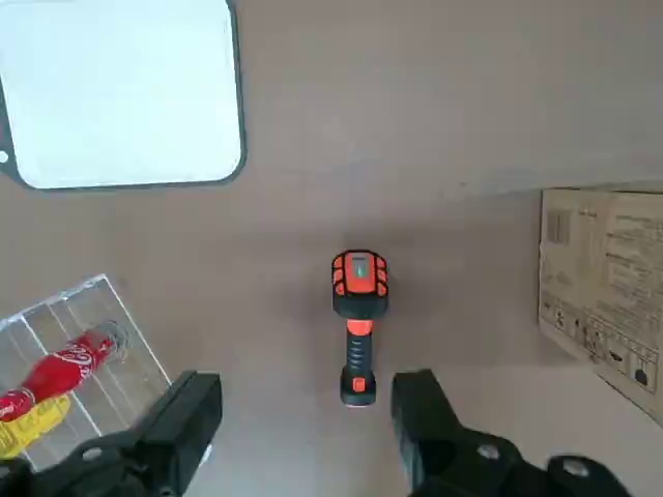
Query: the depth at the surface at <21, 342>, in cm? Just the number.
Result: 58.2
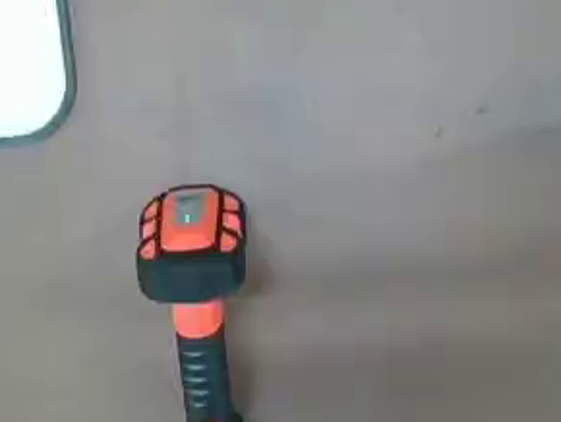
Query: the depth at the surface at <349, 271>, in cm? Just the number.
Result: 54.7
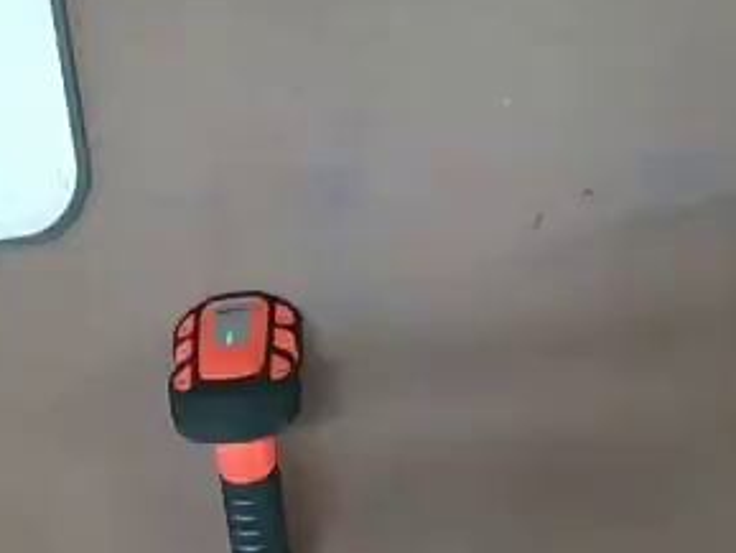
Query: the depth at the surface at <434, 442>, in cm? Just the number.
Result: 58.7
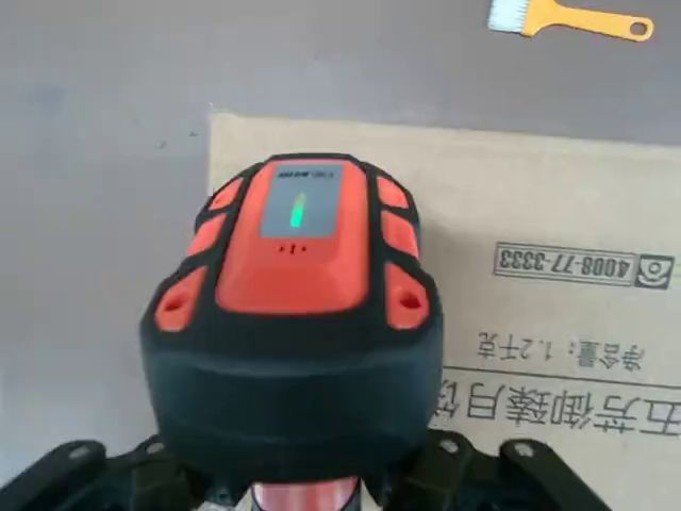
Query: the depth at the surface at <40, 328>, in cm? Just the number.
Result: 45.3
